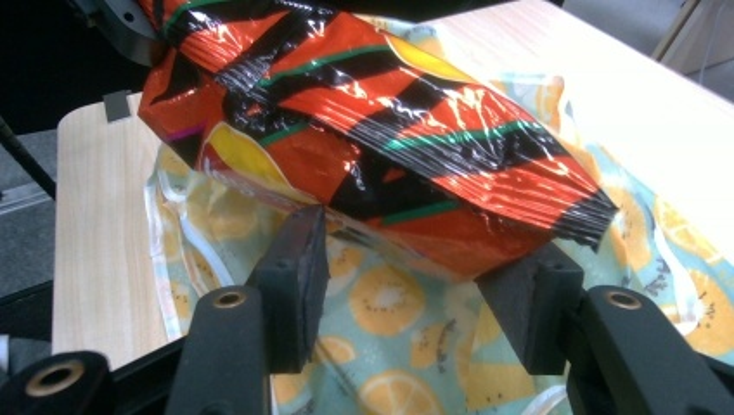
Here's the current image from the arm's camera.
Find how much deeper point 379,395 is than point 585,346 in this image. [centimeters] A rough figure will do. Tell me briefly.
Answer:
The distance from the camera to point 379,395 exceeds that to point 585,346 by 14 cm.
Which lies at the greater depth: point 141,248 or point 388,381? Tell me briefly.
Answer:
Of point 141,248 and point 388,381, the more distant from the viewpoint is point 141,248.
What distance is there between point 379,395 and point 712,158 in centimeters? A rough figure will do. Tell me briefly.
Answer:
The direct distance between point 379,395 and point 712,158 works out to 35 cm.
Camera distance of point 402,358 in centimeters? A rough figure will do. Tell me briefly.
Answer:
The distance from the camera to point 402,358 is 21 cm.
